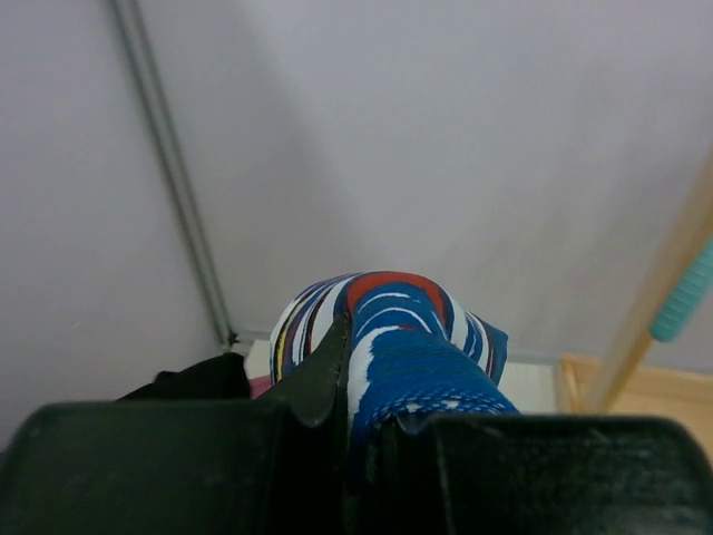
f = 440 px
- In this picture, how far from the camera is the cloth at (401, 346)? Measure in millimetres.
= 97
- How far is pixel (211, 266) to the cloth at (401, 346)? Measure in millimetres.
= 686
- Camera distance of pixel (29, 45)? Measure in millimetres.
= 392
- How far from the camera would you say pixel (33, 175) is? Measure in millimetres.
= 407
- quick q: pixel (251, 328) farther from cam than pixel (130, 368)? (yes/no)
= yes
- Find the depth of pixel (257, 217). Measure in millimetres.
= 663
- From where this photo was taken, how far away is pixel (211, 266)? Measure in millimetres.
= 730
